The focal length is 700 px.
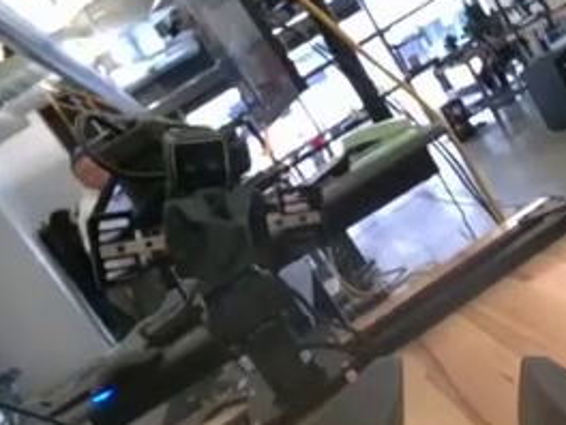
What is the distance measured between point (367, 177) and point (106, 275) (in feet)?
1.872

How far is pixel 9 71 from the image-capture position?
5115 millimetres

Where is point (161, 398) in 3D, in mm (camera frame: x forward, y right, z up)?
(1112, -183, -290)

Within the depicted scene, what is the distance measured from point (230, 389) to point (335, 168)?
0.398 meters

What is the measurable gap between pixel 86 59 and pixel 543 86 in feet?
9.796

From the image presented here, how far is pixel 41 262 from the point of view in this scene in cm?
547.7

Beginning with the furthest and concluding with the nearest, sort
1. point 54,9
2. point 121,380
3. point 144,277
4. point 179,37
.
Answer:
point 179,37 → point 54,9 → point 121,380 → point 144,277

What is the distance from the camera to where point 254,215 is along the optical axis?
0.560 metres

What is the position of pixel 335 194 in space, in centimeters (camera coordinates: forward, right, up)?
(105.1, 8.2, 2.6)

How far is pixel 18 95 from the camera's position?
520.7 centimetres

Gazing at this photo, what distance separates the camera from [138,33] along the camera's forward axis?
504.0cm

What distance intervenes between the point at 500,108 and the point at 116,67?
2.625 meters

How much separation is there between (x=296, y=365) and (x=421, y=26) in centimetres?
444.5

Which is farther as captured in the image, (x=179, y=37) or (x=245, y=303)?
(x=179, y=37)

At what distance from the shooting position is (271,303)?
2.378 feet

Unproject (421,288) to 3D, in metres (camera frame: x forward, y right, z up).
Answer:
(0.834, 0.170, -0.093)

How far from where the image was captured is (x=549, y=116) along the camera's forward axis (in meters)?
4.514

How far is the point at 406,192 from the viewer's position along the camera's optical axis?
1061mm

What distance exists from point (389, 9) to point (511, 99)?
41.56 inches

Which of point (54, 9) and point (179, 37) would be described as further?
point (179, 37)

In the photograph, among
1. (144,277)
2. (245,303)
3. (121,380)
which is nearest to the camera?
(144,277)

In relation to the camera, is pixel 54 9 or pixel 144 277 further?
pixel 54 9

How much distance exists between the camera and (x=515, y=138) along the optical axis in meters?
5.063
